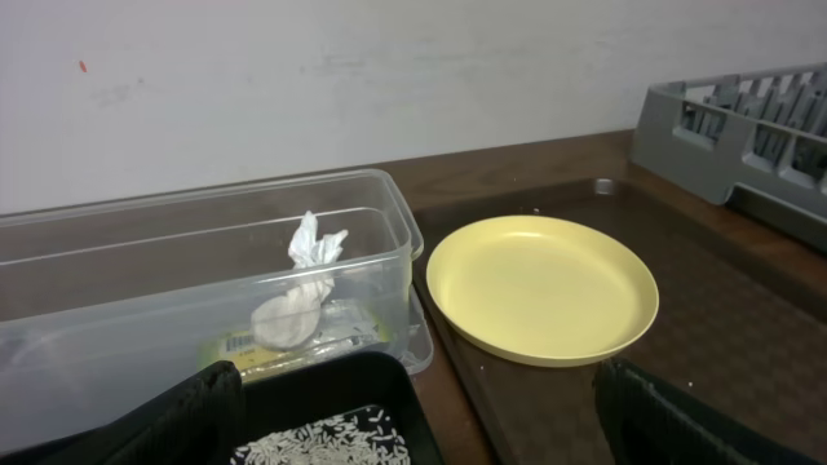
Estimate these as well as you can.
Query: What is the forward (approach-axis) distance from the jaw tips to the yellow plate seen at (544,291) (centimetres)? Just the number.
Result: 22.9
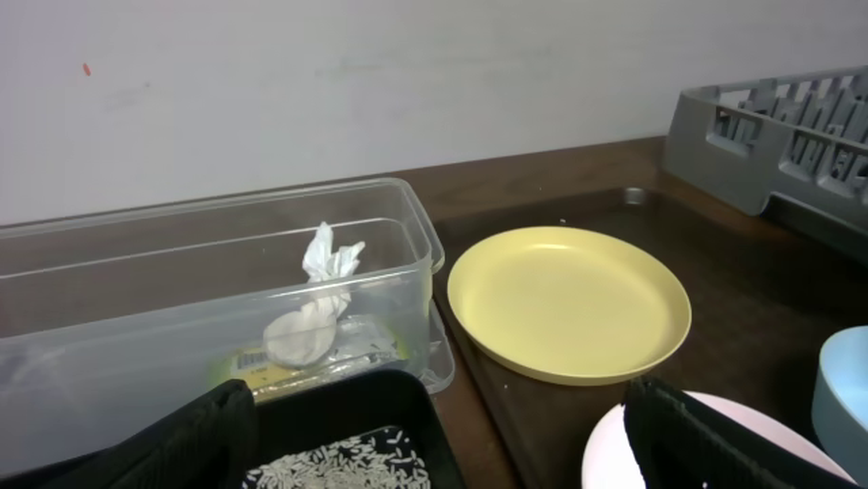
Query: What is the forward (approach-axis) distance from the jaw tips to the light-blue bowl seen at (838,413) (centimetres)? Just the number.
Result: 8.5
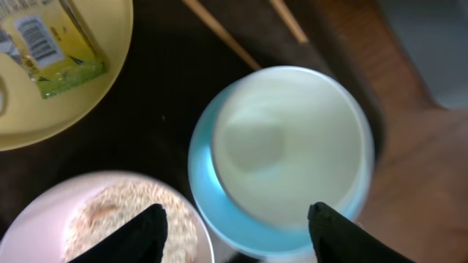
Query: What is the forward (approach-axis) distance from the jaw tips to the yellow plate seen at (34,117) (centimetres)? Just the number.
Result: 8.2
